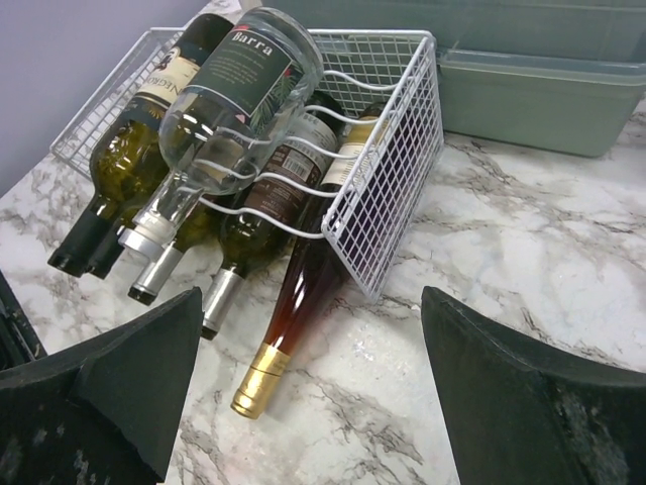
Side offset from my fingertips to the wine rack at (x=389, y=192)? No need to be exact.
6 cm to the right

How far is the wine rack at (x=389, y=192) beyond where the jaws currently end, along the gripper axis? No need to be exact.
roughly 18 cm

